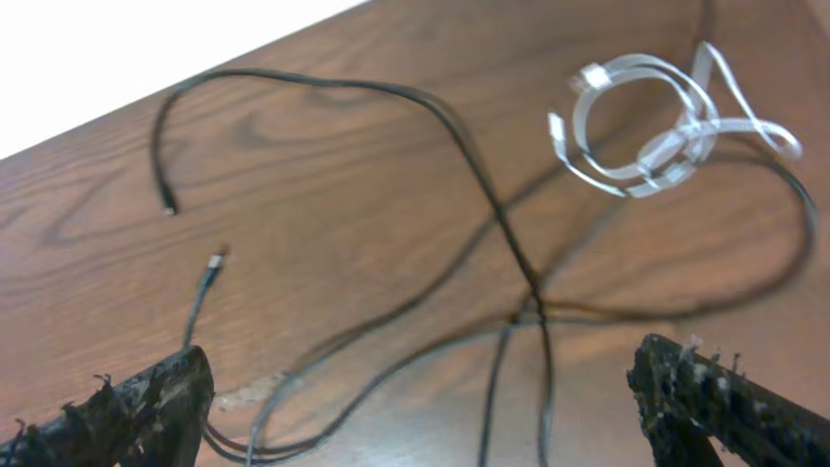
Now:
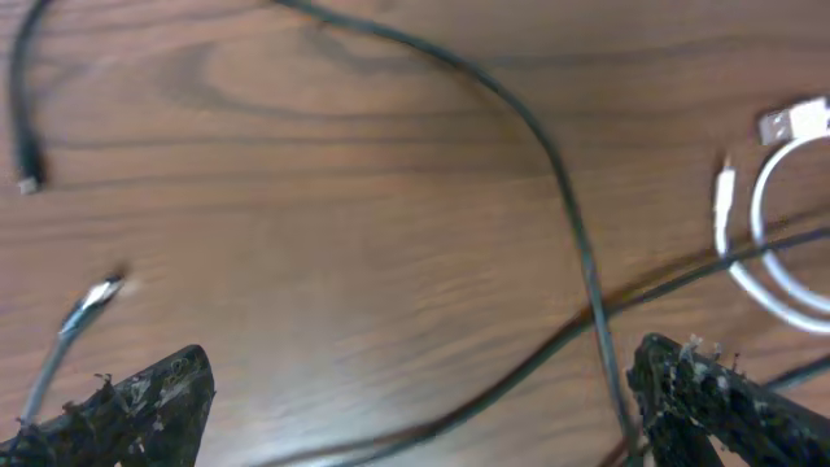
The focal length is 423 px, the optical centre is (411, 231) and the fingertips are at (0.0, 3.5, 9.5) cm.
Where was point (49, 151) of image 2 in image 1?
[177, 191]
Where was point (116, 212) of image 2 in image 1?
[218, 217]
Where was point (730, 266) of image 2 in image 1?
[570, 168]
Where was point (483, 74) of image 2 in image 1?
[410, 94]
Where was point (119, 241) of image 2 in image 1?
[223, 234]
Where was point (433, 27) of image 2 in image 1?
[378, 74]
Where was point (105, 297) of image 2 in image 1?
[220, 264]
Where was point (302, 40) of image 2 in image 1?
[305, 99]
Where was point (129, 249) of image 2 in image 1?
[228, 237]
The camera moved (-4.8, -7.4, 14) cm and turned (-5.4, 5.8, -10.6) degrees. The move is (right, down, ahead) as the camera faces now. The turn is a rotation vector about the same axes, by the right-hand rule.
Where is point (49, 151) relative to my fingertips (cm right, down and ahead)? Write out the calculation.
Same point in image 1: (177, 191)
Lens distortion: small
Corrected for the turn = (177, 191) rotated by (5.4, -5.8, 10.6) degrees = (129, 96)
Shift in x = 129 - 49 = 80 px
Pixels from centre = 129 - 411 = -282 px
Depth = (focal length * move right - pixels from centre * move ahead) / shift = (423 * (-4.8) - (-282) * 14) / 80 = (-2030.4 - (-3948)) / 80 = 1917.6 / 80 = 24.0 cm
Right of the camera ~ -20.8 cm
Down from the camera ~ -4.6 cm
From the fingertips = (right, down, depth) - fingertips = (-20.8, -4.6, 24.0) - (0.0, 3.5, 9.5) = (-20.8, -8.1, 14.5) cm
Is that point where the fingertips would close? no
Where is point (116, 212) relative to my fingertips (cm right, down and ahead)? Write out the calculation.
Same point in image 1: (218, 217)
Lens distortion: small
Corrected for the turn = (218, 217) rotated by (5.4, -5.8, 10.6) degrees = (171, 133)
Shift in y = 133 - 212 = -79 px
Pixels from centre = 133 - 231 = -98 px
Depth = (focal length * move down - pixels from centre * move ahead) / shift = (423 * (-7.4) - (-98) * 14) / (-79) = (-3130.2 - (-1372)) / (-79) = -1758.2 / (-79) = 22.3 cm
Right of the camera ~ -15.8 cm
Down from the camera ~ -1.0 cm
From the fingertips = (right, down, depth) - fingertips = (-15.8, -1.0, 22.3) - (0.0, 3.5, 9.5) = (-15.8, -4.5, 12.8) cm
Is that point where the fingertips would close? no
